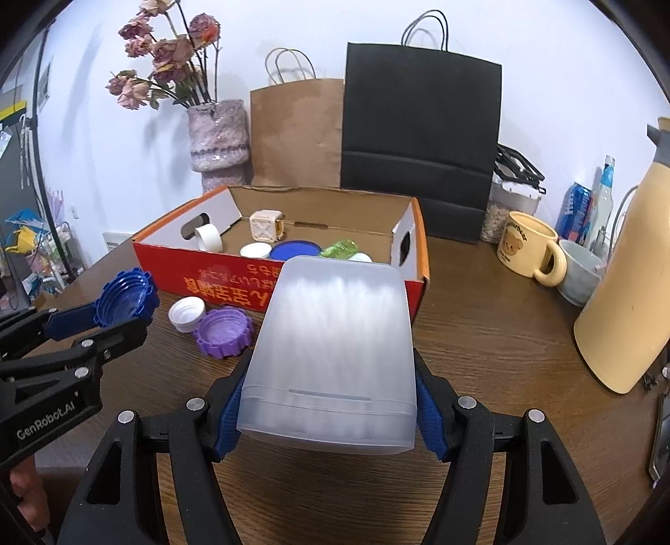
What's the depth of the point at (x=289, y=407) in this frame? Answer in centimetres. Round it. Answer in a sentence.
Seen from the camera, the point at (x=289, y=407) lies at a depth of 7 cm.
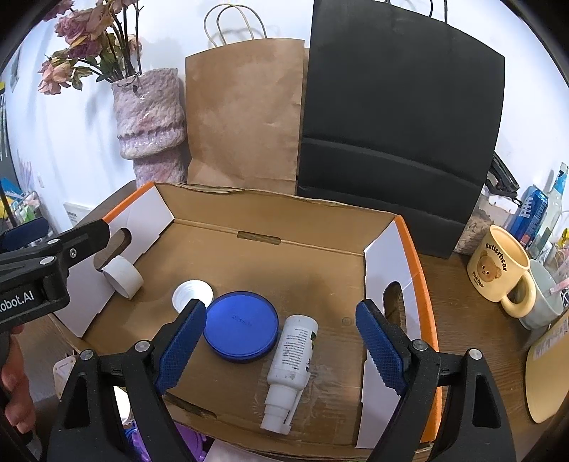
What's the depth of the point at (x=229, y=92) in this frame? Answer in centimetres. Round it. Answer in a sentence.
Seen from the camera, the point at (x=229, y=92) lies at a depth of 26 cm.
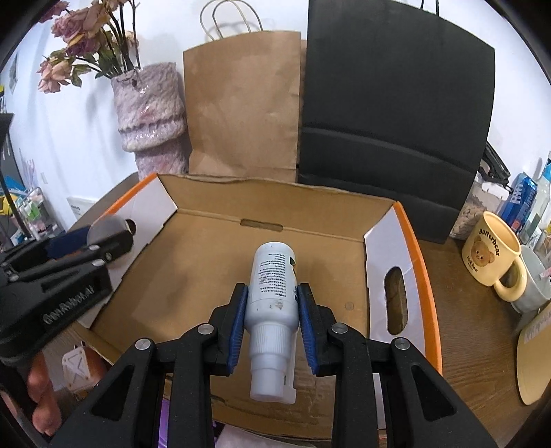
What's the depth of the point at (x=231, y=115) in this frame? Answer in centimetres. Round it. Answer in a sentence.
Seen from the camera, the point at (x=231, y=115) lies at a depth of 27 cm.
